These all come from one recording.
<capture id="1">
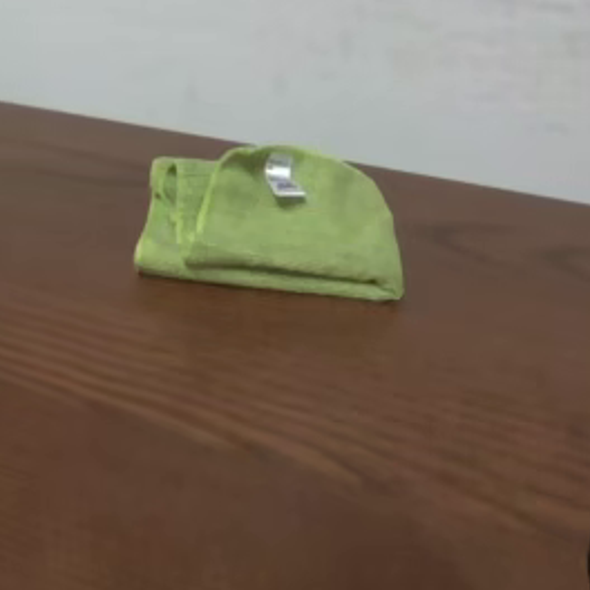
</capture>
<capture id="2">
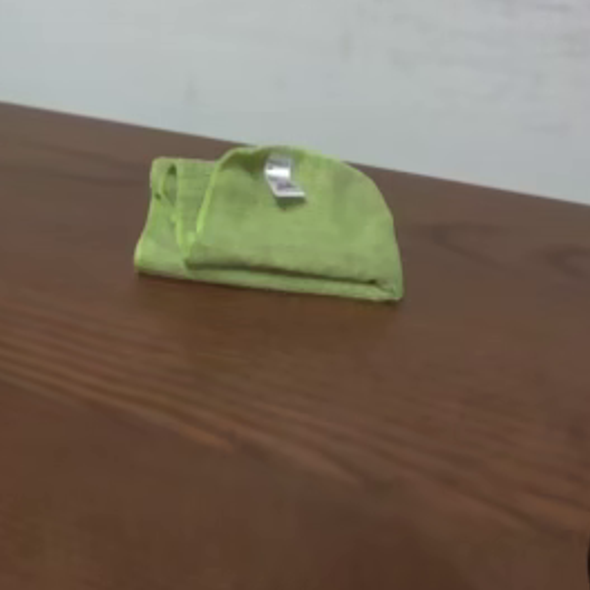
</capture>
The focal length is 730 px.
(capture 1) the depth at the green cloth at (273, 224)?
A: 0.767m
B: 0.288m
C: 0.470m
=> C
